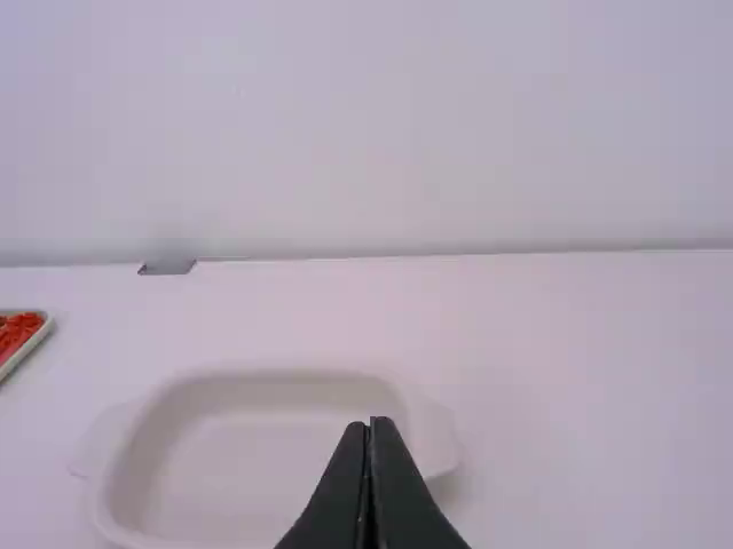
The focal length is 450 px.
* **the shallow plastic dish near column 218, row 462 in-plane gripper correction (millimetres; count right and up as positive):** (-107, -182)
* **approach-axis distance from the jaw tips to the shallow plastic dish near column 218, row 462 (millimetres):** 157
